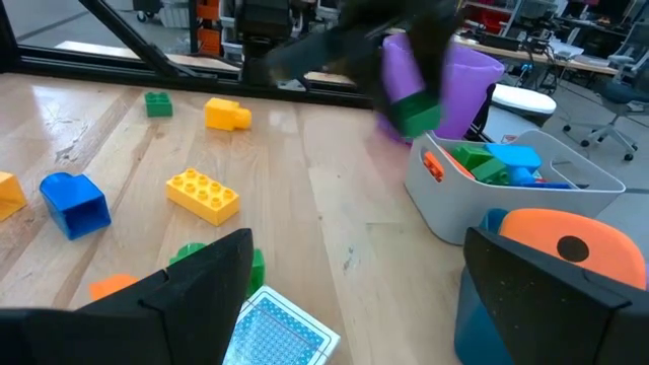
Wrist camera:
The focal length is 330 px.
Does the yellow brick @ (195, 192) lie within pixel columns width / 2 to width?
no
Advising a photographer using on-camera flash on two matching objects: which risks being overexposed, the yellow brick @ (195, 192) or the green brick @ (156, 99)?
the yellow brick
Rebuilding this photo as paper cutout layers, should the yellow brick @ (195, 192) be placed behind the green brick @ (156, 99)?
no
